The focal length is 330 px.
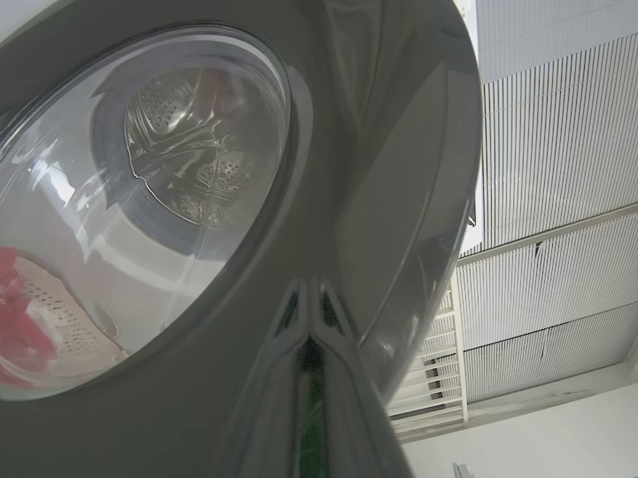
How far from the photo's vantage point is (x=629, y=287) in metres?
2.113

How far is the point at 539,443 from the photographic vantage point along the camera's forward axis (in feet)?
7.890

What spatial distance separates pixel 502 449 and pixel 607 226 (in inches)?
74.72

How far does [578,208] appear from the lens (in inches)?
68.30

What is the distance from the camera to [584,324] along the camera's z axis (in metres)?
2.309

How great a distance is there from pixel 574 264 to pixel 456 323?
793mm

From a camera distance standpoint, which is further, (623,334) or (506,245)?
(623,334)

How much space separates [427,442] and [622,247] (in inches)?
83.71

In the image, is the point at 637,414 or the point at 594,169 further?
the point at 637,414

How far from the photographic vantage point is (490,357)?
2439mm

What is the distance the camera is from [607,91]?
1.387 metres

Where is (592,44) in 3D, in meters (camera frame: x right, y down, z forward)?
(1.076, -0.767, 1.267)

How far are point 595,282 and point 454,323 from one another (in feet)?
3.136

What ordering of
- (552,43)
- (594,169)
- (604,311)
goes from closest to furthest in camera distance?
(552,43) < (594,169) < (604,311)

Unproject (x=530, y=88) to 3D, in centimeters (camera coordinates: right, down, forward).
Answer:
(88.6, -62.9, 136.8)

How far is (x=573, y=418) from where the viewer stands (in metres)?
2.445

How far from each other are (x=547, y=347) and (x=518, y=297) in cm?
72.3

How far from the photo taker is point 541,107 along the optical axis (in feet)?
4.640

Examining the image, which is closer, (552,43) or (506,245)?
(552,43)

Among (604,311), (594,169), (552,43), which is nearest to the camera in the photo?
(552,43)

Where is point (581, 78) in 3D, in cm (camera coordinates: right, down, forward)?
(109.6, -67.5, 135.3)

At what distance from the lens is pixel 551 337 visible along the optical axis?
2.365m

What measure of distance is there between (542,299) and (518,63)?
60.65 inches
